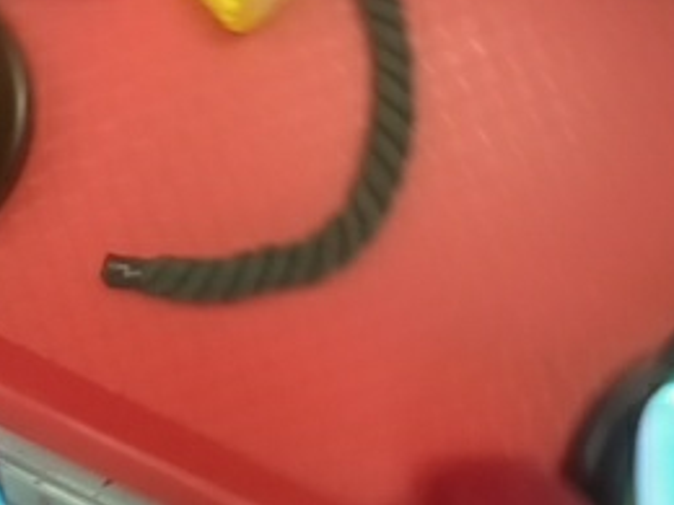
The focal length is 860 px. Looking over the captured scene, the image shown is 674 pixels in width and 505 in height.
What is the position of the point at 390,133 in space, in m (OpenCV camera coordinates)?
(0.015, -0.034, 0.244)

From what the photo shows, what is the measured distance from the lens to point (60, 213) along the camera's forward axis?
0.243 m

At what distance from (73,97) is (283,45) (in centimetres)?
6.3

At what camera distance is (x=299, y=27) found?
0.246 m

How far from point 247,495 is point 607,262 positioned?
0.122m

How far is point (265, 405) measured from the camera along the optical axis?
0.813 feet

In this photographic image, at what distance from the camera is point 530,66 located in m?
0.250

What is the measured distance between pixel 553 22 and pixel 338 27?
65mm

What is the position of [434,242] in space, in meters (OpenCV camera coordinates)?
(0.028, -0.003, 0.250)

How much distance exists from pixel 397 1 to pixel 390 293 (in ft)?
0.279

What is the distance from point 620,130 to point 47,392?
18.1 centimetres

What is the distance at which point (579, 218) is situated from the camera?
25.2cm

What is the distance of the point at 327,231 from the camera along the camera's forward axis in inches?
9.62

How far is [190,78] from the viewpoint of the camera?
0.244 meters

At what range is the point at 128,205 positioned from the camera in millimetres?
244

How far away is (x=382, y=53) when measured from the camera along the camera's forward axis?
0.798 feet

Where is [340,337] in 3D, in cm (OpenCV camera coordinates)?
(0.1, 2.5, 24.9)

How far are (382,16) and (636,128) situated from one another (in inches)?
3.28
